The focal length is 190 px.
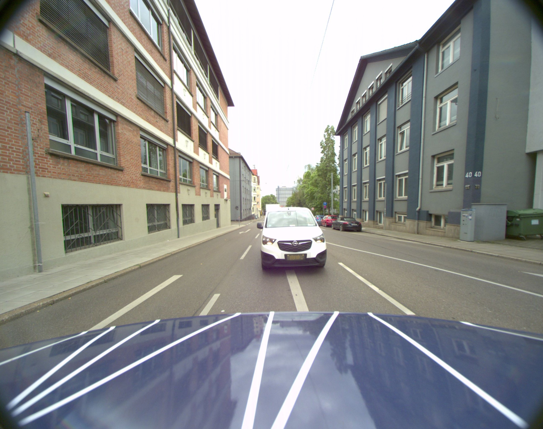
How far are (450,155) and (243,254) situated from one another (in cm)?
1362

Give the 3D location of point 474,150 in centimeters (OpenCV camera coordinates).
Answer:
(1034, -340, 976)

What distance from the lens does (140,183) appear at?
9414 millimetres

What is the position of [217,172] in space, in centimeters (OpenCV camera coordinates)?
(-645, -513, 2221)

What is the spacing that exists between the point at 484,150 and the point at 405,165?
17.5ft

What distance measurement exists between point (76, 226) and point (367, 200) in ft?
74.6

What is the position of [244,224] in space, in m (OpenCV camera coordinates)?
(-4.99, 1.35, 33.91)

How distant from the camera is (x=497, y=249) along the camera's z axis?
27.2 ft

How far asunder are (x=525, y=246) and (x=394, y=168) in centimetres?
957

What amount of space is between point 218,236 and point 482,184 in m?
16.5

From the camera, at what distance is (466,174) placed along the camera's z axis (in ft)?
33.3

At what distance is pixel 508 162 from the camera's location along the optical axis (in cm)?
982

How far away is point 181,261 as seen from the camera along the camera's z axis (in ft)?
24.4

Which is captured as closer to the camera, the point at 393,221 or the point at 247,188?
the point at 393,221

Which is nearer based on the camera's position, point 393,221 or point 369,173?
point 393,221

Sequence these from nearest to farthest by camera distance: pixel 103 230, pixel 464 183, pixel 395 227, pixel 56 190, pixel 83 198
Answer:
pixel 56 190 → pixel 83 198 → pixel 103 230 → pixel 464 183 → pixel 395 227

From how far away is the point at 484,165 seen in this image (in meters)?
9.85

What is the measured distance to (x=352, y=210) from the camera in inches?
998

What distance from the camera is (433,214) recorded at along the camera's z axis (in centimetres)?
1248

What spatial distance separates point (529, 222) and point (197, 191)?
789 inches

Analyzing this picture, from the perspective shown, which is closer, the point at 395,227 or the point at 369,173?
the point at 395,227

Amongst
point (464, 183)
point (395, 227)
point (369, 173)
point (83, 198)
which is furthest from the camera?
point (369, 173)

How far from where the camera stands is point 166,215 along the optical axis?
11967 millimetres
